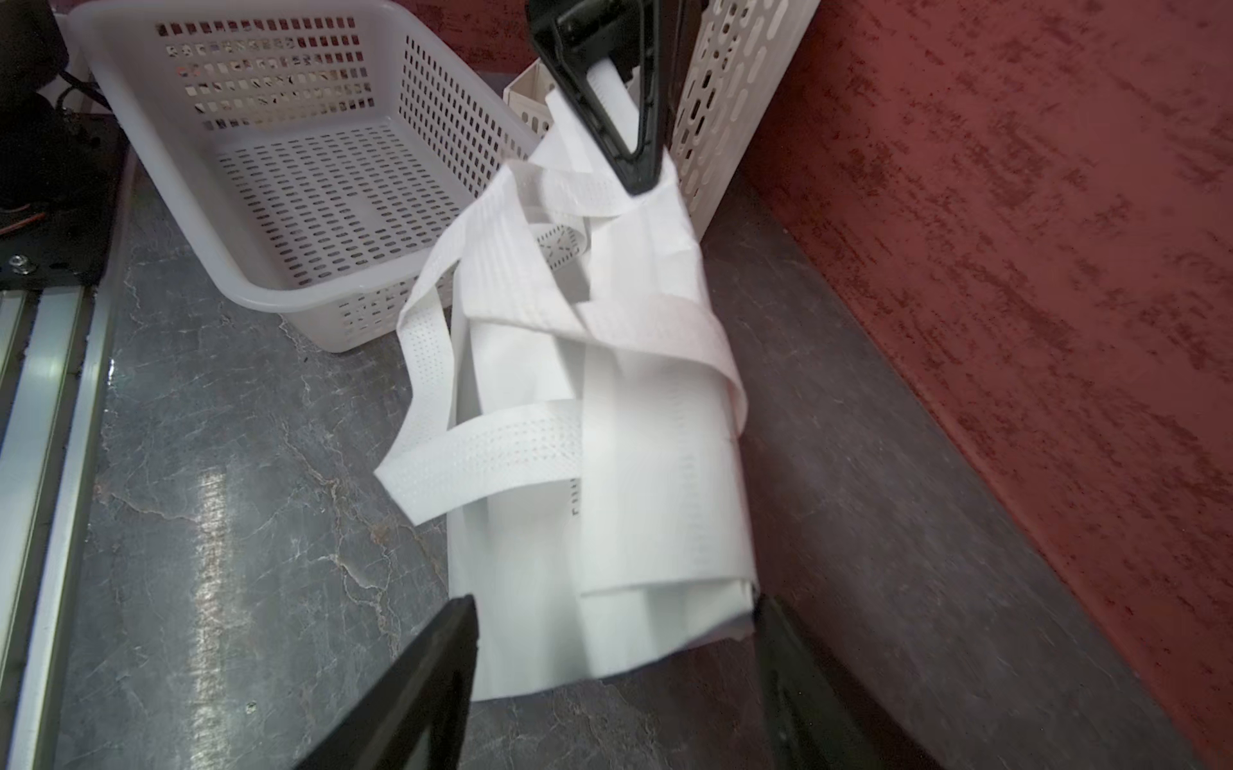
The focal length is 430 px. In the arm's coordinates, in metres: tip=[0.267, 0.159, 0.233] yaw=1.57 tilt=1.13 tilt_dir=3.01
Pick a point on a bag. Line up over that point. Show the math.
Bag: at (567, 439)
Where the gripper would land: (514, 689)
Offset right in the image ≈ -0.011 m, after correcting for the viewing angle (in raw pixels, the point is right of the landing spot)
Offset up in the image ≈ 0.046 m
Image right, in the arm's axes = (cos(yaw), sin(yaw)) = (cos(1.57), sin(1.57)) = (0.001, 1.000)
Image up, in the arm's axes = (-sin(yaw), cos(yaw)) = (-1.000, 0.001)
Move = offset right · image right + offset up · image up = -0.011 · (0.001, 1.000) + 0.046 · (-1.000, 0.001) = (-0.046, -0.011) m
Target = tip + move = (0.267, 0.159) + (-0.046, -0.011) = (0.221, 0.148) m
Length of the move = √((-0.046)² + (-0.011)²) = 0.047 m
Already lined up (within 0.02 m)? 0.047 ≥ 0.02, so no
